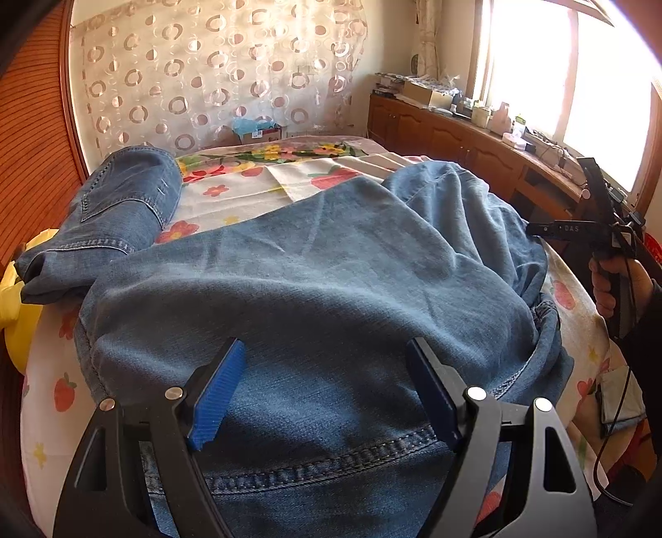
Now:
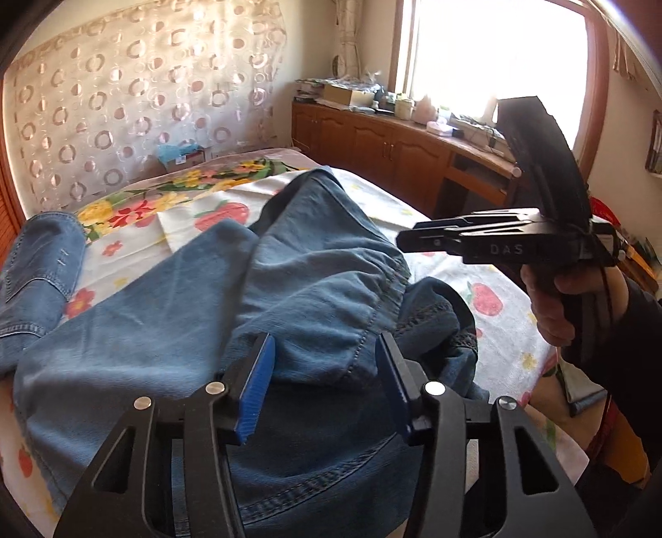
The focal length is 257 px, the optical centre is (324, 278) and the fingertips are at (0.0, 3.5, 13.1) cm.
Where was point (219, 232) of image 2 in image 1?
[358, 185]
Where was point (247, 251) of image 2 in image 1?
[391, 205]
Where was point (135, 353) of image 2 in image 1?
[280, 274]
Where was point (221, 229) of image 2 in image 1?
[361, 184]
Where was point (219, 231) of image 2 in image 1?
[359, 185]
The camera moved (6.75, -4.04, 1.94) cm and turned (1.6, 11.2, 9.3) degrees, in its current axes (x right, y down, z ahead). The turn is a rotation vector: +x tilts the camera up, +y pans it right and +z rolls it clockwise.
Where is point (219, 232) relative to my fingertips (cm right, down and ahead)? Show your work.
Same point in image 1: (358, 185)
Lens distortion: too large to triangulate
Estimated depth ≈ 21.6 cm
Right of the camera ≈ -9.6 cm
Down from the camera ≈ -4.2 cm
Offset = (right, down, depth) - fingertips = (-9.6, -4.2, 21.6) - (0.0, 3.5, 13.1) = (-9.6, -7.7, 8.5) cm
Is that point where the fingertips would close? no
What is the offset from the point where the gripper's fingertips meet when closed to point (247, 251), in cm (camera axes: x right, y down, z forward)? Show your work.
Same point in image 1: (391, 205)
Lens distortion: small
Corrected for the turn = (391, 205) rotated by (-1.6, -11.2, -9.3) degrees = (328, 209)
Shift in x = 328 - 247 = 81 px
Pixels from centre = 328 - 324 = 4 px
Depth = (focal length · move right - pixels from centre · move ahead) / shift = (257 · 6.75 - 4 · 1.94) / 81 = (1734.75 - 7.76) / 81 = 1726.99 / 81 = 21.3 cm
Right of the camera ≈ -6.6 cm
Down from the camera ≈ -2.3 cm
Offset = (right, down, depth) - fingertips = (-6.6, -2.3, 21.3) - (0.0, 3.5, 13.1) = (-6.6, -5.8, 8.2) cm
Is that point where the fingertips would close? no
